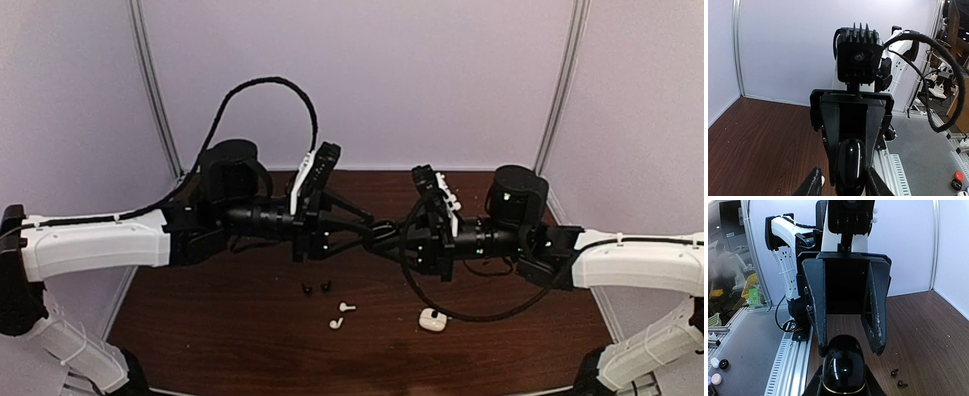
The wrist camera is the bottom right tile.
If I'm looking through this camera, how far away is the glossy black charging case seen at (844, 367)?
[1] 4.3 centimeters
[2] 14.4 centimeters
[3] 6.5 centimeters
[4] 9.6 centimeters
[3] 6.5 centimeters

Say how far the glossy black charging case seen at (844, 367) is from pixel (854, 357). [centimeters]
0.9 centimeters.

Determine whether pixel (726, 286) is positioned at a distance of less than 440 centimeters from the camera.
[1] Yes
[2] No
[1] Yes

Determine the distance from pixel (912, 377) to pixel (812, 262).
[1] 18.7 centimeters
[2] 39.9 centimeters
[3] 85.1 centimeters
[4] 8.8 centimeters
[2] 39.9 centimeters

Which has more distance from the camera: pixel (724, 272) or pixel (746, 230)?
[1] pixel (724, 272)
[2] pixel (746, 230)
[1] pixel (724, 272)

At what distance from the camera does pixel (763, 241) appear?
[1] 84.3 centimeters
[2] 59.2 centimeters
[2] 59.2 centimeters

